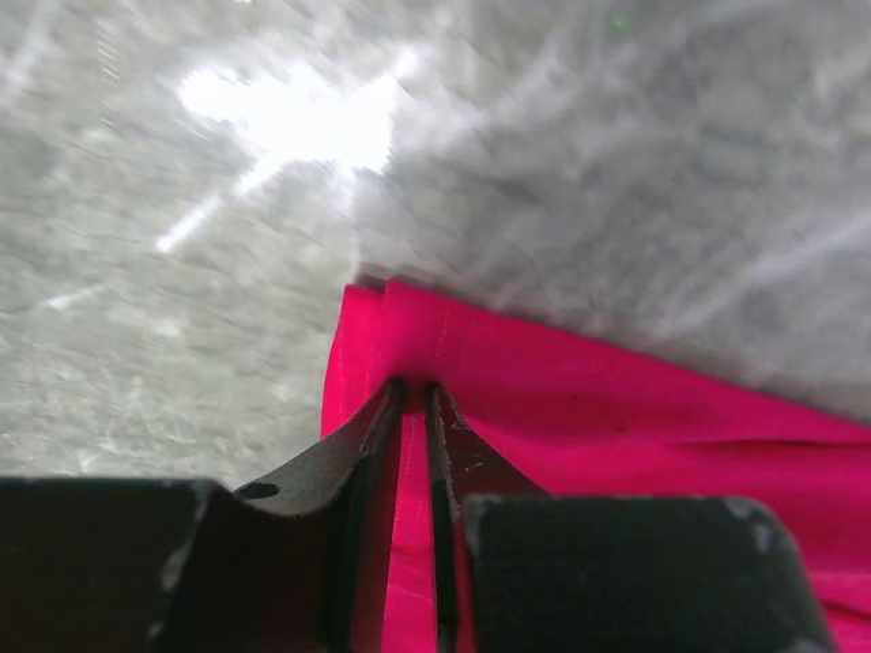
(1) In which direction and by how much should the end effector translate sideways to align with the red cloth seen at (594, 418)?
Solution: right by 5.1 cm
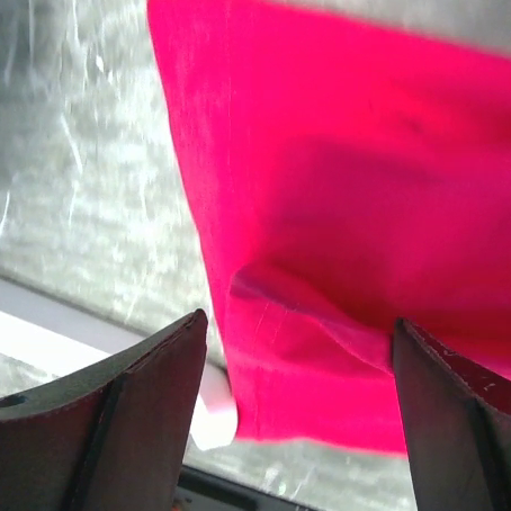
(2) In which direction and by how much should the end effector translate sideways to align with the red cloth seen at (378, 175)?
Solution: right by 2.4 cm
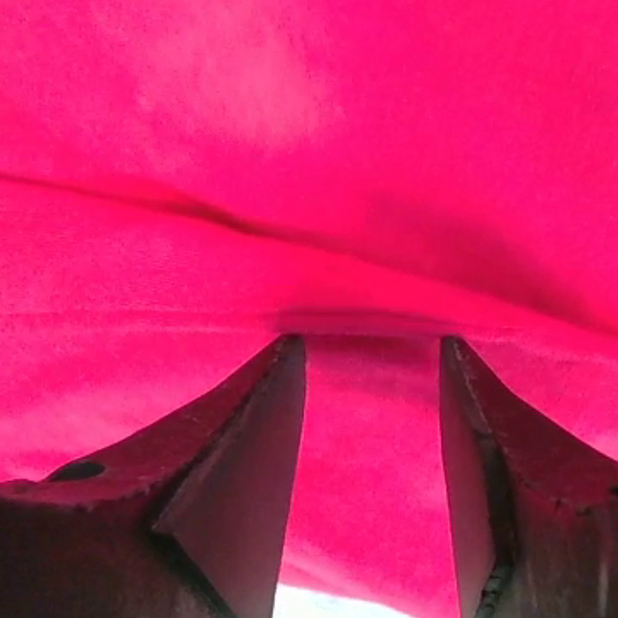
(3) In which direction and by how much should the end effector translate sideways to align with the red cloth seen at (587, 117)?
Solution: right by 4.6 cm
